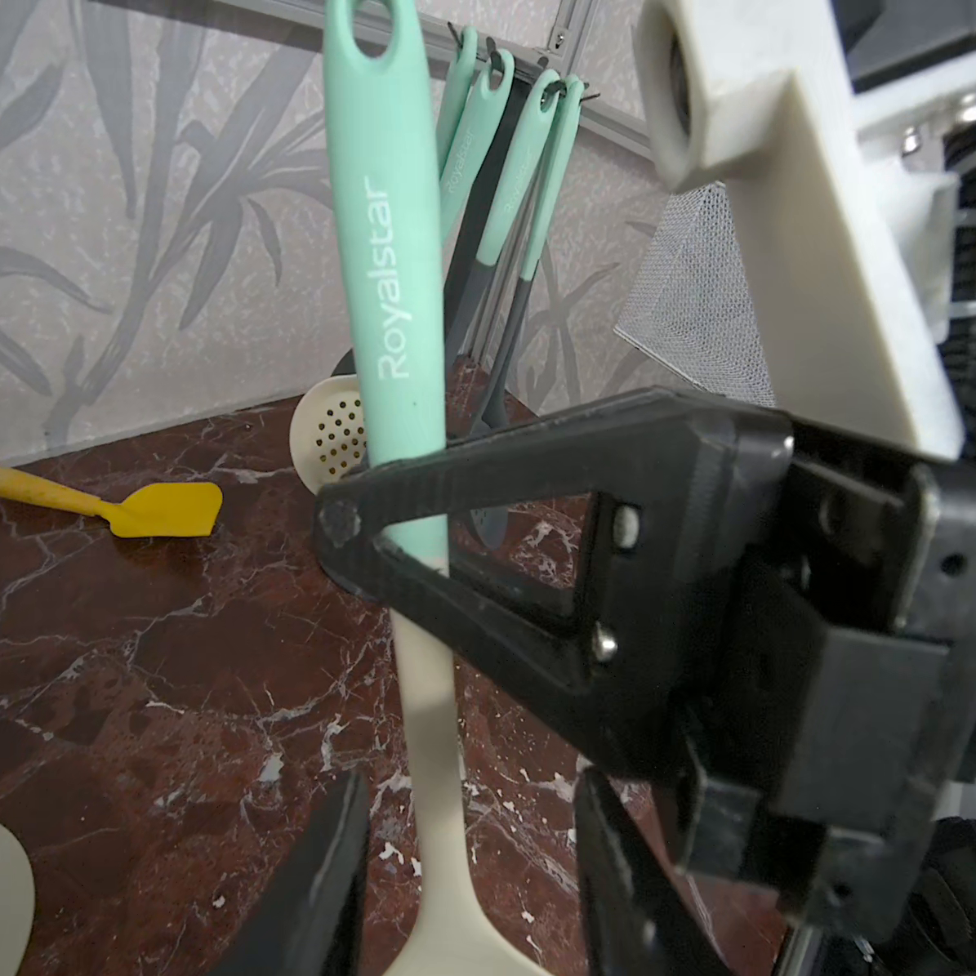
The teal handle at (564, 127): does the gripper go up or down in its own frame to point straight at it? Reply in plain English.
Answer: In gripper coordinates, the vertical direction toward the teal handle at (564, 127) is up.
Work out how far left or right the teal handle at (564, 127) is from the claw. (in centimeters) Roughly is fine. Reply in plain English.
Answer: Laterally, the teal handle at (564, 127) lies away from the gripper tips by 5 centimeters right.
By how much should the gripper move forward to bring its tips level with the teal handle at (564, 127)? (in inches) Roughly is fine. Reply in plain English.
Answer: Along the tool axis, the teal handle at (564, 127) sits beyond the tool tip by 13 inches.
